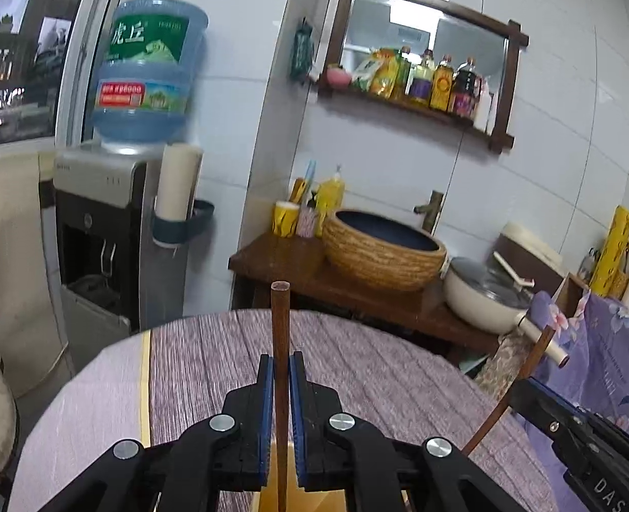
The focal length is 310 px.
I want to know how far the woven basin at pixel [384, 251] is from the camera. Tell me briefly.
0.763 meters, roughly.
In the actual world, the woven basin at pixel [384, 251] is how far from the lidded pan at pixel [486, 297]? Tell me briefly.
Somewhere around 0.296 meters.
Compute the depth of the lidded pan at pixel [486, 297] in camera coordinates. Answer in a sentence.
Its depth is about 0.712 meters.
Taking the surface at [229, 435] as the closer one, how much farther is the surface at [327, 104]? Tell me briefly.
About 1.011 meters further away.
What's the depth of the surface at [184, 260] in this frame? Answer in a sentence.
Its depth is about 0.901 meters.
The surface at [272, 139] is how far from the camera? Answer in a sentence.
That's 0.887 meters.
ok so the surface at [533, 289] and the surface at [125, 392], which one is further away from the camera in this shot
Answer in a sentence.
The farther one is the surface at [533, 289].
